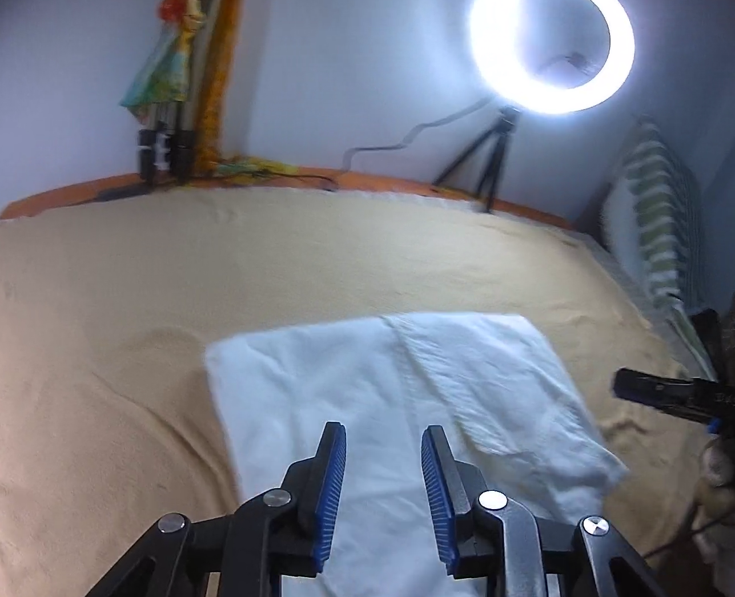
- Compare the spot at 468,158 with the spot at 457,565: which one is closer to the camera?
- The nearer to the camera, of the spot at 468,158 and the spot at 457,565, is the spot at 457,565.
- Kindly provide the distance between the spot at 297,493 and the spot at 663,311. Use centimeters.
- A string stretched from the spot at 297,493 to the spot at 663,311 would measure 90.6cm.
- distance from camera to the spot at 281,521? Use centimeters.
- Seen from the camera, the spot at 281,521 lies at a depth of 6.4cm.
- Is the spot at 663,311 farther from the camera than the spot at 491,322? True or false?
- true
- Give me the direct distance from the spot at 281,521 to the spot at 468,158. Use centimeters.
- The direct distance between the spot at 281,521 and the spot at 468,158 works out to 61.4cm.
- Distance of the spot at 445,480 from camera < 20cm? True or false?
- true
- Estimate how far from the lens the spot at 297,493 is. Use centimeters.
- In camera coordinates, the spot at 297,493 has a depth of 7.2cm.
